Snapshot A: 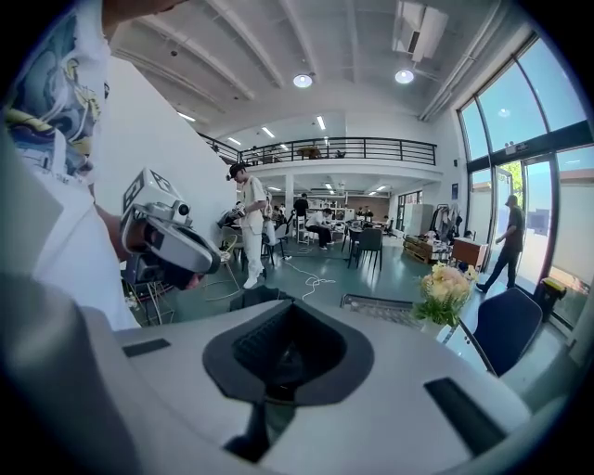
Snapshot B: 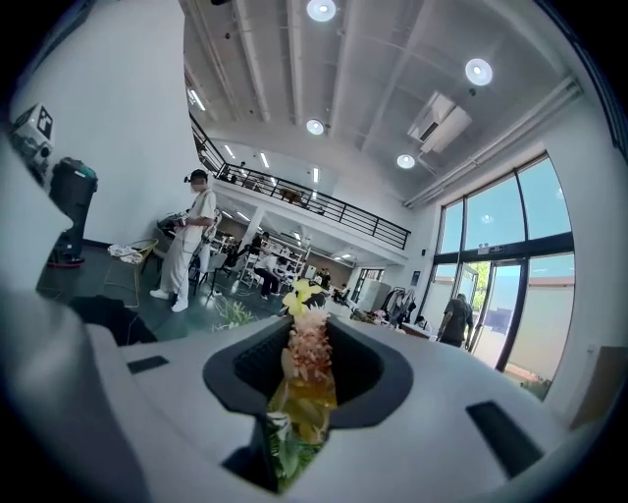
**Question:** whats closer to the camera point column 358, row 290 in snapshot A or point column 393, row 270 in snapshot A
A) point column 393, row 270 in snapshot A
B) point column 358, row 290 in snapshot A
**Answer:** B)

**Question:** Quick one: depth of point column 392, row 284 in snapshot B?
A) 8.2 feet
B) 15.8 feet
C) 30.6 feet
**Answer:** B)

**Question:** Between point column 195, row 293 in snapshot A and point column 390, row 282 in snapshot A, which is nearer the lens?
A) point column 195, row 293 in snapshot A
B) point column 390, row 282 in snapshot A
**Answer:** A)

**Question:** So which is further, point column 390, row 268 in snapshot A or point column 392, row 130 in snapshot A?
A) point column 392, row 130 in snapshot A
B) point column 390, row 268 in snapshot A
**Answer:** A)

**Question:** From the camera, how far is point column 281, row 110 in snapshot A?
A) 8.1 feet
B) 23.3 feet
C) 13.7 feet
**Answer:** C)

